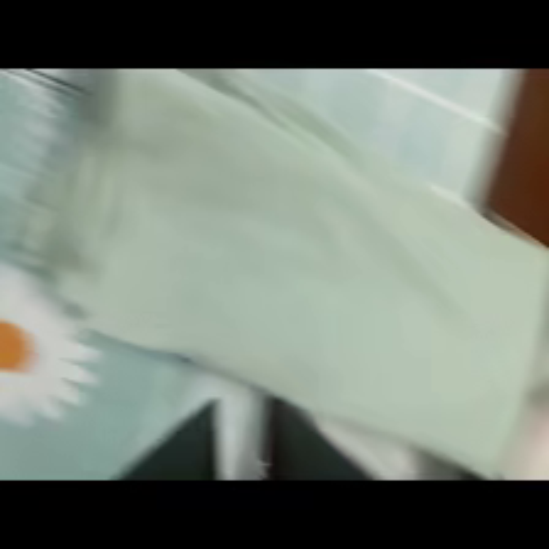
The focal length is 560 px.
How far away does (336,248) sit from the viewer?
0.443 metres

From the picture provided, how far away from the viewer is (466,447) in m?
0.487

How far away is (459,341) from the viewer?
472 mm

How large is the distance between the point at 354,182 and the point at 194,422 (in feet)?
1.017

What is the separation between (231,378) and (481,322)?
21.6 cm

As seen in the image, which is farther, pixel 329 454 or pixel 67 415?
pixel 67 415

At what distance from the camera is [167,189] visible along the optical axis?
41.6 centimetres

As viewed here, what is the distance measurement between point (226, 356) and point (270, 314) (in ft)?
0.160

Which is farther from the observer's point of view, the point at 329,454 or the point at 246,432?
the point at 246,432

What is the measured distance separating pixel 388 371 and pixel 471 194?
0.512 feet

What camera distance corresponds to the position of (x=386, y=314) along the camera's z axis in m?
0.459

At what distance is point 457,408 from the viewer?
481 mm

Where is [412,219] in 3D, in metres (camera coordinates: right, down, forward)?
(0.139, -0.068, 0.447)

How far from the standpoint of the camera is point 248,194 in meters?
0.424

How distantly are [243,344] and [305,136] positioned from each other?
16.7 cm

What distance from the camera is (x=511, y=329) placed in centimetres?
47.8

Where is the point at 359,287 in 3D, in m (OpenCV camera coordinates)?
(0.097, -0.014, 0.453)

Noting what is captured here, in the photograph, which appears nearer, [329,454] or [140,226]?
[329,454]

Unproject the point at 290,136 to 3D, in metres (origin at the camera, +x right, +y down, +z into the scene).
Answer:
(0.039, -0.126, 0.418)

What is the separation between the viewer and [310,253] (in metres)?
0.440

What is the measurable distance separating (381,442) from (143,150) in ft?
1.016
